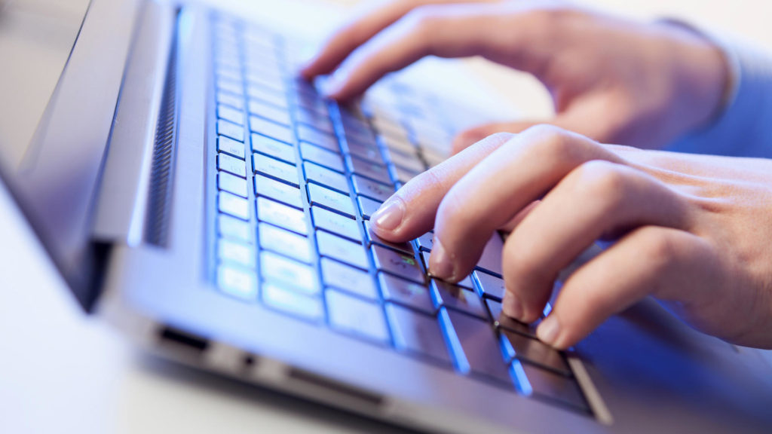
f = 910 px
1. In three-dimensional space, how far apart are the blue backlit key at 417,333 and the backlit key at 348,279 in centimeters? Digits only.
2.0
